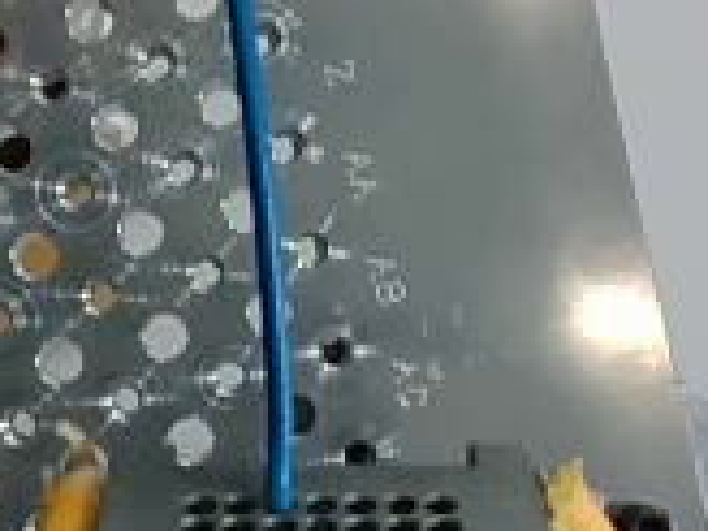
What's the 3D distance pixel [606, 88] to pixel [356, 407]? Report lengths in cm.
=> Approx. 7.6 cm.
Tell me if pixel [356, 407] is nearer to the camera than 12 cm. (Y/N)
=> N.
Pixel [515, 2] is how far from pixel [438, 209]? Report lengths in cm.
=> Approx. 4.1 cm.
